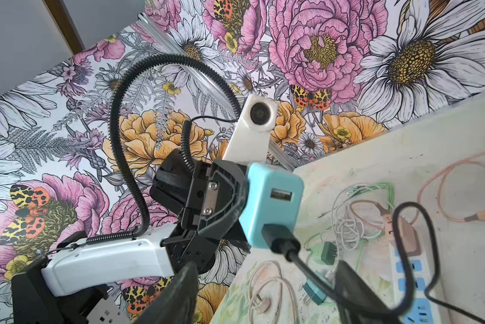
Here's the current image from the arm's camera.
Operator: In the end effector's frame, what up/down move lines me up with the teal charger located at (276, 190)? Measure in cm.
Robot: 2.9 up
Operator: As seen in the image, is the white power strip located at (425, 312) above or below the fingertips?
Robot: Below
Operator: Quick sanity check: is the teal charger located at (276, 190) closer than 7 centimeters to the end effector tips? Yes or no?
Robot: Yes
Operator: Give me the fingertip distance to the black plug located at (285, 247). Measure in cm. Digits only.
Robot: 2.0
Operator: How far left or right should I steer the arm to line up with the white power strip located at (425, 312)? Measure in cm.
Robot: 19.9 right
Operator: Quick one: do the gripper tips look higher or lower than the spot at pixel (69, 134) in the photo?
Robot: Lower
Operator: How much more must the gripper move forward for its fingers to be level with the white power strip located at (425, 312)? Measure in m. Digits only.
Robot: 0.070
